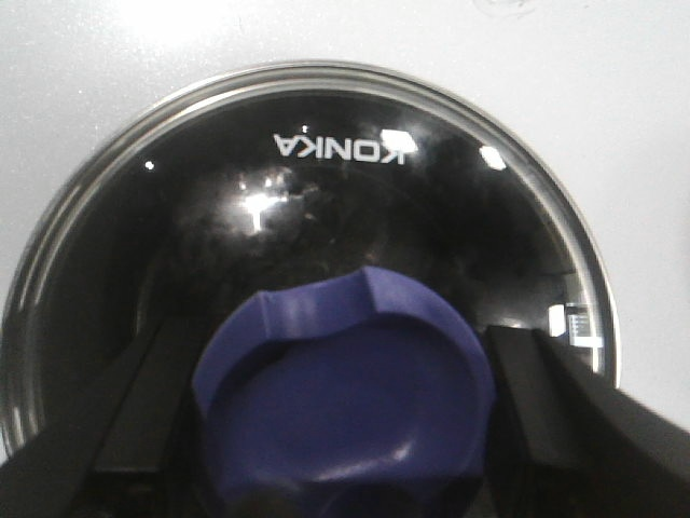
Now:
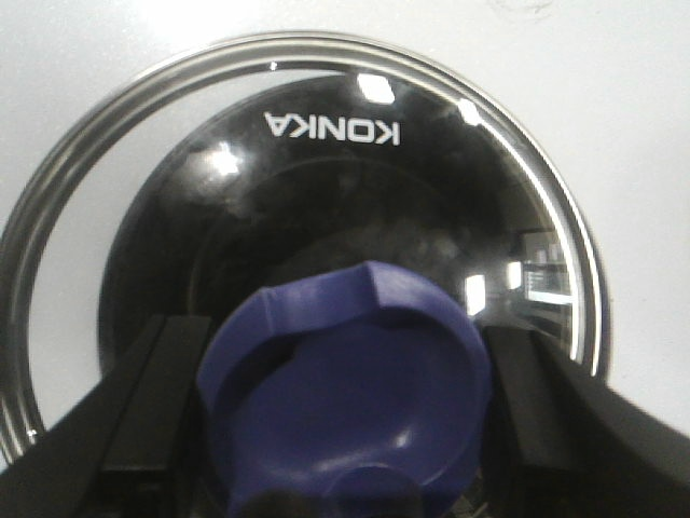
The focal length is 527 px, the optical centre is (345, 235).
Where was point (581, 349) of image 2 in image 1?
hidden
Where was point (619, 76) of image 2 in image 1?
[607, 74]
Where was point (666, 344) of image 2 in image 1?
[656, 365]
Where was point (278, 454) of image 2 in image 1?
moved
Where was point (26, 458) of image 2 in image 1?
on the gripper
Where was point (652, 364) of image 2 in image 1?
[642, 386]
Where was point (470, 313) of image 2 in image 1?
hidden
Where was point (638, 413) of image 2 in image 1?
on the gripper
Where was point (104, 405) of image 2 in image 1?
on the gripper
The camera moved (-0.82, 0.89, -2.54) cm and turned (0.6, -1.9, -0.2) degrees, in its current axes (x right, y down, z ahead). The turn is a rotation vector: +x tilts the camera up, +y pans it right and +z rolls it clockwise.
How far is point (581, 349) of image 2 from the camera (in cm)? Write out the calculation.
In image 1: hidden, so can't triangulate
Estimated depth ≈ 21.3 cm
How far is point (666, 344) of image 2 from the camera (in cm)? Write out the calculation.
In image 1: (656, 365)
Lens distortion: small
Corrected for the turn = (656, 365) rotated by (-0.6, 1.9, 0.2) degrees = (680, 375)
Disparity in y = 375 − 344 = 31 px
Pixels from centre = 375 − 235 = 140 px
Depth = (focal length × move down − pixels from centre × move ahead) / disparity = (527 × 0.89 − 140 × (-2.54)) / 31 = (469.03 − (-355.6)) / 31 = 824.63 / 31 = 26.6 cm
